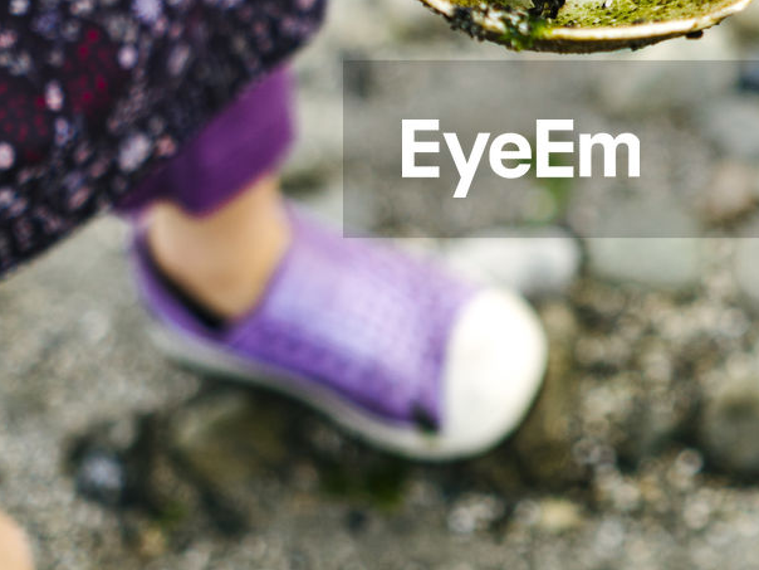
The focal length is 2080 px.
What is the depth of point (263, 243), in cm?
75.0
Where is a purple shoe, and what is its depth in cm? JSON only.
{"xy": [372, 342], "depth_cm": 73.8}
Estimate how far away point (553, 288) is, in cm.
77.5
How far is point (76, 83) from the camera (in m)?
0.572
